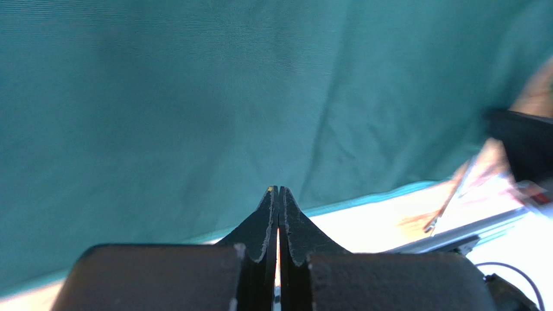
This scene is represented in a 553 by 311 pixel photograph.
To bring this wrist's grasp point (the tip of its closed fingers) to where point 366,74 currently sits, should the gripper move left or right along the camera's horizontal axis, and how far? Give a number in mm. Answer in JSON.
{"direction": "right", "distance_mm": 60}

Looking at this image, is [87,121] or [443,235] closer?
[87,121]

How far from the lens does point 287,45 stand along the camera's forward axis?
0.512 feet

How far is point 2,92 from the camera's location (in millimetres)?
116

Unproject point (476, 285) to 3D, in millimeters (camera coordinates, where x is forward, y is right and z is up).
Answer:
(30, 21, -14)

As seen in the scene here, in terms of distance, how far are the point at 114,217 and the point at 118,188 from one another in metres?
0.023

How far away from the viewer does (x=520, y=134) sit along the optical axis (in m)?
0.256

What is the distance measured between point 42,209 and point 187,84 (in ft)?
0.350

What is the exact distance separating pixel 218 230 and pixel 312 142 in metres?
0.100

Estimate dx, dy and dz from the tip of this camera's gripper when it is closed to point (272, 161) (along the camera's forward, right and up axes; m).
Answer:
(0.051, -0.005, 0.016)

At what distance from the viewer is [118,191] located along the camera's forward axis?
161mm

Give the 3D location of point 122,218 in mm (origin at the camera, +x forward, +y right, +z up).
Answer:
(173, -98, -38)

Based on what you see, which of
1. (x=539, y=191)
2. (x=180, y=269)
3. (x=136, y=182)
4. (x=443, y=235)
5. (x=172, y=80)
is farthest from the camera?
(x=443, y=235)

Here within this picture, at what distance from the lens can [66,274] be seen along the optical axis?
0.186m

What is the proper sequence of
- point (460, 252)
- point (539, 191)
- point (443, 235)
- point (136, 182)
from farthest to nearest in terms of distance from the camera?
point (460, 252)
point (443, 235)
point (539, 191)
point (136, 182)

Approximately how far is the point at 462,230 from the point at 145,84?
0.594 meters

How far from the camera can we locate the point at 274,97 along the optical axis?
17.0 cm

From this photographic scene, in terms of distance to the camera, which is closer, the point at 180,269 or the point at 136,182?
the point at 180,269

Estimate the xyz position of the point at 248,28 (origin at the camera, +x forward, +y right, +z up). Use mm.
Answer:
(140, -16, 65)

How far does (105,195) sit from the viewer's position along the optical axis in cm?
15.9

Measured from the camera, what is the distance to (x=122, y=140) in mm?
144

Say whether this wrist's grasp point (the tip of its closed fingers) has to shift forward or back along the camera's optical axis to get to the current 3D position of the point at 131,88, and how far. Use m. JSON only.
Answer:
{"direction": "back", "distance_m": 0.018}

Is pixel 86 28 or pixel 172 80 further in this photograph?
pixel 172 80

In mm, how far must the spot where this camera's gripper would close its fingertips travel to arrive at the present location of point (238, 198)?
66

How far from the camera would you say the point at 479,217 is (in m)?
0.524

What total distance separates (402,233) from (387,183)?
0.145 meters

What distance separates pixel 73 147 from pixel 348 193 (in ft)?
0.720
